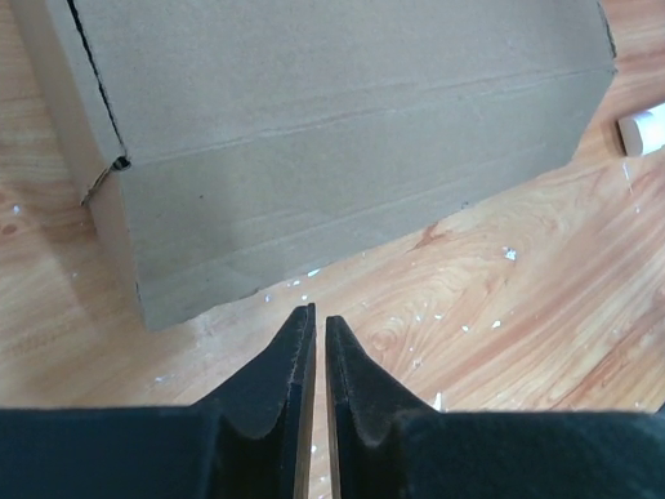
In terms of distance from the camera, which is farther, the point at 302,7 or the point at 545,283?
the point at 545,283

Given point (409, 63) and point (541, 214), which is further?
point (541, 214)

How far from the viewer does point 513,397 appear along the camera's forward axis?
295mm

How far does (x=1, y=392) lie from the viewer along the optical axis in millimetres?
158

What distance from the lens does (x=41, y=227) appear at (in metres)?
0.169

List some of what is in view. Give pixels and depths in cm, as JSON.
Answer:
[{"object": "plain brown cardboard mailer box", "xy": [339, 98], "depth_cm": 16.3}]

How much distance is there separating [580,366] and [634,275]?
0.100 metres

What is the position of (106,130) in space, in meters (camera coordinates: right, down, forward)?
(-0.056, -0.029, 0.123)

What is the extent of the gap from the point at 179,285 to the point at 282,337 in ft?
0.188

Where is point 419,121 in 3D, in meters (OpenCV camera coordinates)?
(0.032, -0.047, 0.187)

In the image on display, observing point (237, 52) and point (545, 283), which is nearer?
point (237, 52)

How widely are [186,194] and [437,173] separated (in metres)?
0.115

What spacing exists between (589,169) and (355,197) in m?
0.247

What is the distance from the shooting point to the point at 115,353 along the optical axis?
0.178 meters

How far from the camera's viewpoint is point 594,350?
34.5cm

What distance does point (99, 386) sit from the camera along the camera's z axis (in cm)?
17.5

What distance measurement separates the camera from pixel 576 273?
342mm

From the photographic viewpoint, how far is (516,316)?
303mm
